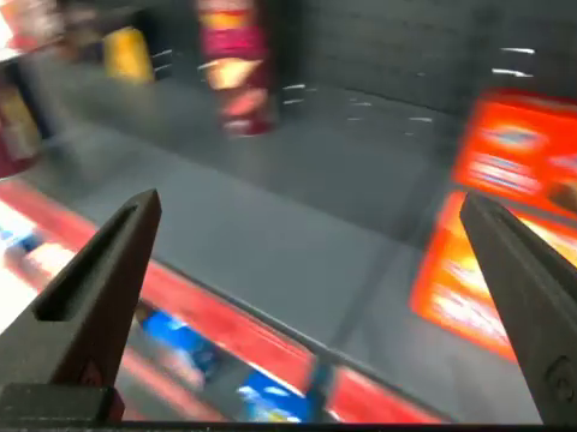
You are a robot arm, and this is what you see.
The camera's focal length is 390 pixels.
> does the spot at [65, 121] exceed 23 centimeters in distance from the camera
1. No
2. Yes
2
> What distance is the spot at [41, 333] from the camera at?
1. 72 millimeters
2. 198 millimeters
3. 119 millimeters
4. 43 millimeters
1
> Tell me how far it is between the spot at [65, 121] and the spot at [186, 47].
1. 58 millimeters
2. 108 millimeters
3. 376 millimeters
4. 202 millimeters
4
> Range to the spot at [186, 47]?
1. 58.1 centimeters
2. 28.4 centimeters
1
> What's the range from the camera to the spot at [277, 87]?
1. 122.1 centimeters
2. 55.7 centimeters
2
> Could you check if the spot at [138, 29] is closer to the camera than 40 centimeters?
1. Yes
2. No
2
